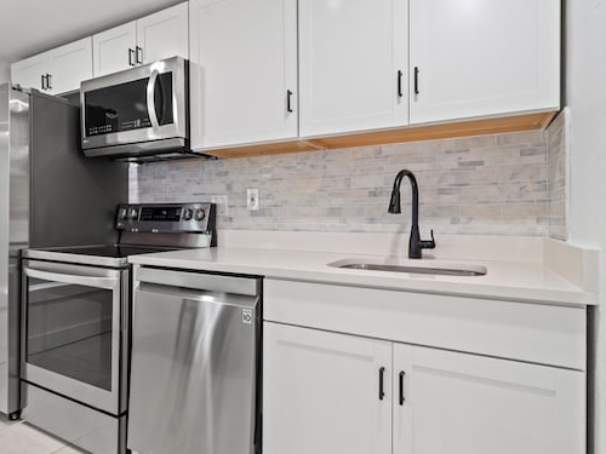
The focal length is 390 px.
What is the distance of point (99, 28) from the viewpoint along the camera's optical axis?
2.29 metres

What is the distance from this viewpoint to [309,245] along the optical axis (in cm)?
199

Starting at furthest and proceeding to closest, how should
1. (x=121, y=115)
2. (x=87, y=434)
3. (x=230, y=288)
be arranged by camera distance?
(x=121, y=115), (x=87, y=434), (x=230, y=288)

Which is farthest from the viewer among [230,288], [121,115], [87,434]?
[121,115]

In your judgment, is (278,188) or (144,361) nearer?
(144,361)

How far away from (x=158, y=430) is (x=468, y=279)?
1330 millimetres

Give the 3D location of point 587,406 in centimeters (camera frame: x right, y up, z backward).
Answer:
(72, -45, -102)

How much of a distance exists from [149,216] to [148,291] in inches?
35.1

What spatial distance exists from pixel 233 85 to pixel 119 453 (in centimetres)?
173

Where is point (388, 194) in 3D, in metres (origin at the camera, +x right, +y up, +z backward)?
(0.40, 0.16, -1.85)

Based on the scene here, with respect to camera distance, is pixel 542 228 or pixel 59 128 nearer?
pixel 542 228

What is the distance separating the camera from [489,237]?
165cm

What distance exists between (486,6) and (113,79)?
180 centimetres

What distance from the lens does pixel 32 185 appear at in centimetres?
199

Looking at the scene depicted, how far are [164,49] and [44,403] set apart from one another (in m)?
1.91

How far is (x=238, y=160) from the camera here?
2218 mm

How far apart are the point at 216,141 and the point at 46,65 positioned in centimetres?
148

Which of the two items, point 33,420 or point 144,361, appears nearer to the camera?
point 144,361

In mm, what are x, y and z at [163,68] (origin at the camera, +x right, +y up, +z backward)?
(-704, 797, -1907)

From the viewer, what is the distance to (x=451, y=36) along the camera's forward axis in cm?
140

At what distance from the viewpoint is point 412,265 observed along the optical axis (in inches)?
66.4

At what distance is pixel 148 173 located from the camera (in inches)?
99.8

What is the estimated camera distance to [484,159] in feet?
5.48
